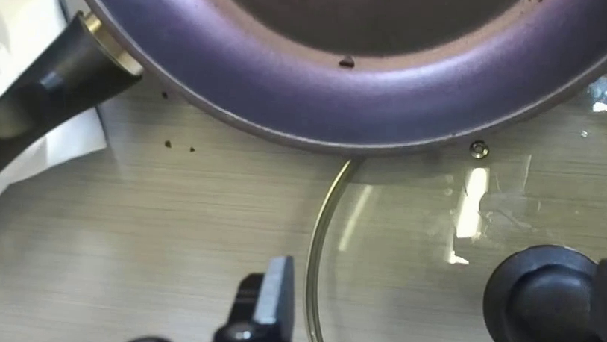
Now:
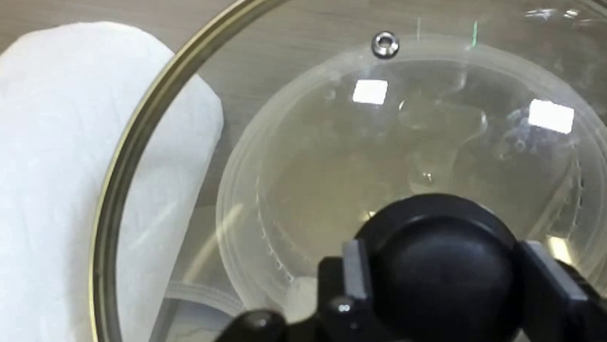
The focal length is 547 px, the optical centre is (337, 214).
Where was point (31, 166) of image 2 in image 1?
out of view
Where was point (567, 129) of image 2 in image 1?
out of view
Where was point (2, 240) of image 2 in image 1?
out of view
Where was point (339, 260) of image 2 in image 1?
moved
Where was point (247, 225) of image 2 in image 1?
out of view
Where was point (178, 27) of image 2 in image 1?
out of view
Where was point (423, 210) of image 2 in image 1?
moved
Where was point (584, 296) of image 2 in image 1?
on the gripper
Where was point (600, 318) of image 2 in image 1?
on the gripper
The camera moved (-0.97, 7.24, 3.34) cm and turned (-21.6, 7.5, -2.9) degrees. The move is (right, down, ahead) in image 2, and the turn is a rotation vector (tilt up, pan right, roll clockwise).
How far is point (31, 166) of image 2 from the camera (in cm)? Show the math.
In image 1: out of view, so can't triangulate
Depth ~ 24.2 cm
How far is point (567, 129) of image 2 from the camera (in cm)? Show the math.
In image 1: out of view, so can't triangulate
Depth ~ 22.5 cm
